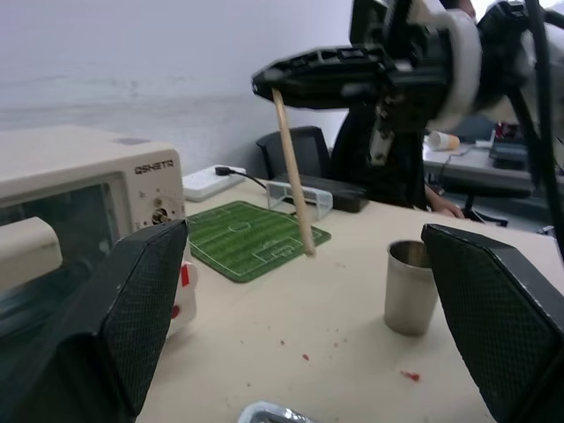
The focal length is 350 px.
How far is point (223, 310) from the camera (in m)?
0.38
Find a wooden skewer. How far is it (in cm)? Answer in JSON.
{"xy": [283, 118], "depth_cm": 20.7}
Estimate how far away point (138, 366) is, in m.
0.07
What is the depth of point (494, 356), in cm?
7.0
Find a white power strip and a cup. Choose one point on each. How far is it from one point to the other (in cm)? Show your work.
White power strip: pixel (203, 184), depth: about 74.0 cm
Cup: pixel (411, 294), depth: about 32.9 cm
Gap across the image: about 32.0 cm
Depth gap = 74.0 - 32.9 = 41.1 cm
Distance = sqrt(gap across the image^2 + depth gap^2) = sqrt(32.0^2 + 41.1^2) = 52.1 cm
